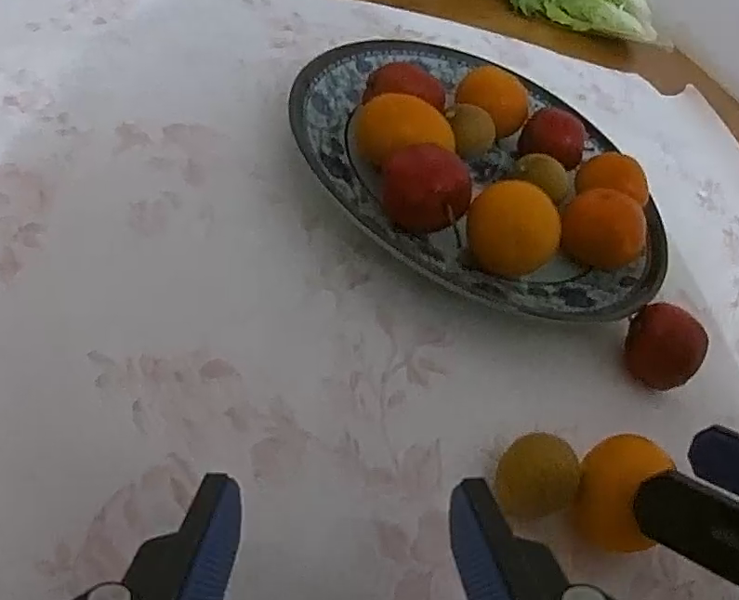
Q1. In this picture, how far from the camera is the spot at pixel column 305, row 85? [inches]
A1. 8.8 in.

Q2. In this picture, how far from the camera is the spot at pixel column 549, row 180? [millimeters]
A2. 226 mm.

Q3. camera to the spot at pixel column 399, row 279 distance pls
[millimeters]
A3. 195 mm.

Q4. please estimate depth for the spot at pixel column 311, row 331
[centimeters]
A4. 17.1 cm.

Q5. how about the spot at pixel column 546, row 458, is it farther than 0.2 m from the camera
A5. No.

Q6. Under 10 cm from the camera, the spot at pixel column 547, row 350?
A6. No.

